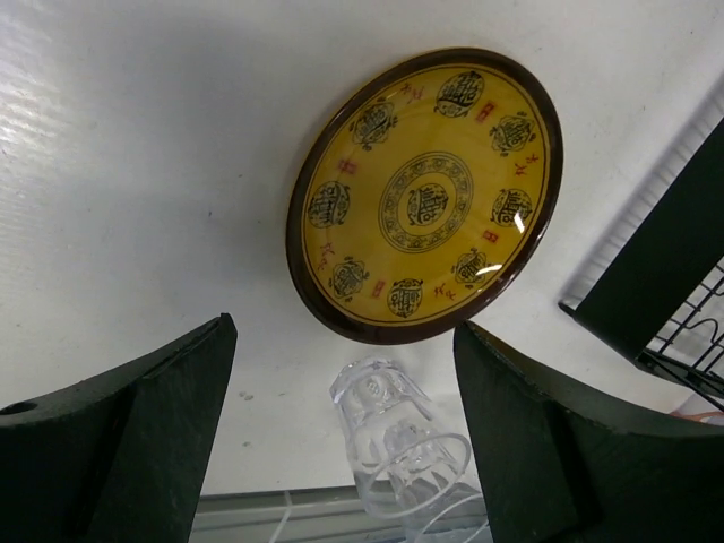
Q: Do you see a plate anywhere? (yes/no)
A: yes
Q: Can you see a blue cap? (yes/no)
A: no
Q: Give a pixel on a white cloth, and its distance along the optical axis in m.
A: no white cloth visible
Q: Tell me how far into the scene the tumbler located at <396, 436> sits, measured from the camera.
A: about 0.226 metres
